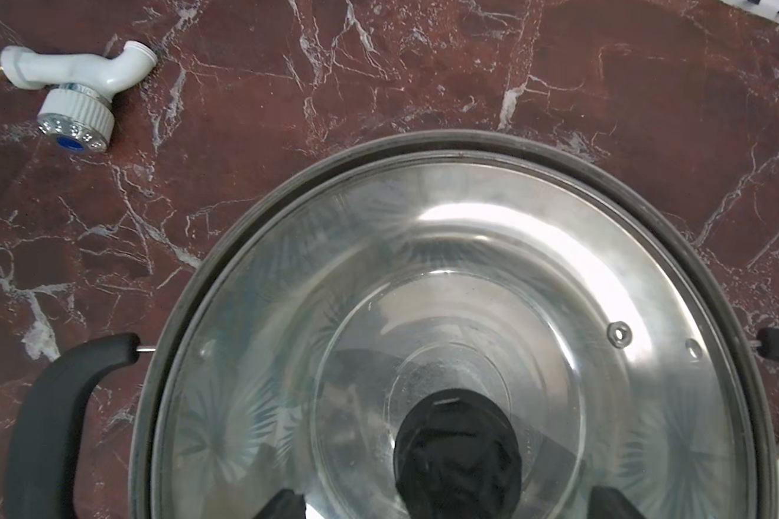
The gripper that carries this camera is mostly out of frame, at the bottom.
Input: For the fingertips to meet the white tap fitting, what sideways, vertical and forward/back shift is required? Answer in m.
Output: It needs 0.25 metres to the left, 0.06 metres up and 0.23 metres forward.
